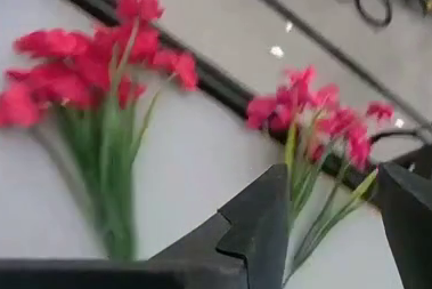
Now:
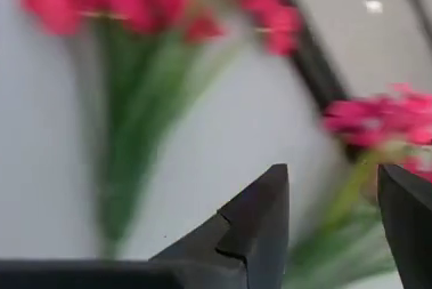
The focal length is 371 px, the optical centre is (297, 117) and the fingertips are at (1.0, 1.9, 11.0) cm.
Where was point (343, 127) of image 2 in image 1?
[261, 120]
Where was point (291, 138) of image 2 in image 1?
[229, 145]
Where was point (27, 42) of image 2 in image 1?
[5, 144]
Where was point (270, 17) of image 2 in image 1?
[173, 65]
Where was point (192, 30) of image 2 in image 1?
[122, 93]
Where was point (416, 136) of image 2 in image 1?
[313, 100]
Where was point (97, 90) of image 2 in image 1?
[69, 159]
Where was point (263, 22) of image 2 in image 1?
[170, 70]
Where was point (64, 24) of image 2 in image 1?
[29, 119]
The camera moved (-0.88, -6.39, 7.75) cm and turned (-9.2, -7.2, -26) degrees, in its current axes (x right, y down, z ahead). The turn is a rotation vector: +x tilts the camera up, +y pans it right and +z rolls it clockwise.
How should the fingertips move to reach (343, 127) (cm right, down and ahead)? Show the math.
In image 1: (261, 120)
Lens distortion: small
Without the rotation = (261, 120) rotated by (9.2, 7.2, 26) degrees = (322, 56)
Parallax in y = 56 - 127 = -71 px
Pixels from centre = 56 - 117 = -61 px
Depth = (focal length * move down - pixels from centre * move ahead) / parallax = (371 * (-6.39) - (-61) * 7.75) / (-71) = (-2370.69 - (-472.75)) / (-71) = -1897.94 / (-71) = 26.7 cm
Right of the camera = (x - centre x) * depth / focal length = (343 - 297) * 26.7 / 371 = 3.3 cm
Down from the camera = (y - centre y) * depth / focal length = (127 - 117) * 26.7 / 371 = 0.7 cm
From the fingertips = (right, down, depth) - fingertips = (3.3, 0.7, 26.7) - (1.0, 1.9, 11.0) = (2.3, -1.2, 15.7) cm
Between the fingers? no
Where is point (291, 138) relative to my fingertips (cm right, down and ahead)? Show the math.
In image 1: (229, 145)
Lens distortion: small
Without the rotation = (229, 145) rotated by (9.2, 7.2, 26) degrees = (283, 65)
Parallax in y = 65 - 138 = -73 px
Pixels from centre = 65 - 117 = -52 px
Depth = (focal length * move down - pixels from centre * move ahead) / parallax = (371 * (-6.39) - (-52) * 7.75) / (-73) = (-2370.69 - (-403)) / (-73) = -1967.69 / (-73) = 27.0 cm
Right of the camera = (x - centre x) * depth / focal length = (291 - 297) * 27.0 / 371 = -0.4 cm
Down from the camera = (y - centre y) * depth / focal length = (138 - 117) * 27.0 / 371 = 1.5 cm
From the fingertips = (right, down, depth) - fingertips = (-0.4, 1.5, 27.0) - (1.0, 1.9, 11.0) = (-1.4, -0.4, 16.0) cm
Between the fingers? no
